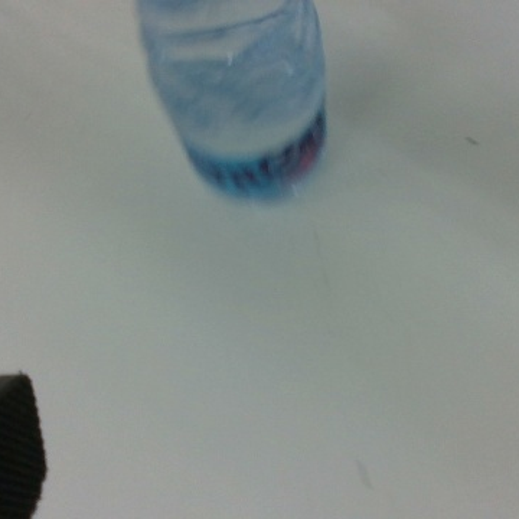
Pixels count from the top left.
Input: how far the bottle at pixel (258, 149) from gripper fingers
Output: 176 millimeters.
